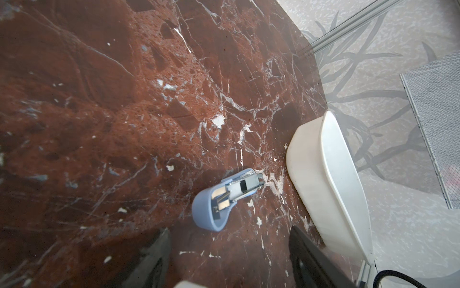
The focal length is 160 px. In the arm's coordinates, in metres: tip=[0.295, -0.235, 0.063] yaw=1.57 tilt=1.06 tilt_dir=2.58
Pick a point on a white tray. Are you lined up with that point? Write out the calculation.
White tray: pixel (330, 179)
Spot straight below the gripper: (210, 234)
Error right in the picture ≈ 0.177 m
Error up in the picture ≈ 0.048 m
Picture right, in the arm's axes = (cos(yaw), sin(yaw)) = (cos(1.57), sin(1.57)) = (0.001, 1.000)
Picture up, in the arm's axes = (-sin(yaw), cos(yaw)) = (-1.000, 0.001)
Move = error right × picture right + error up × picture up = 0.177 × (0.001, 1.000) + 0.048 × (-1.000, 0.001) = (-0.048, 0.177) m
New position = tip + move = (0.295, -0.235) + (-0.048, 0.177) = (0.247, -0.058) m
Distance to move = √((-0.048)² + 0.177²) = 0.183 m
Lined up (within 0.02 m)? 0.183 ≥ 0.02, so no
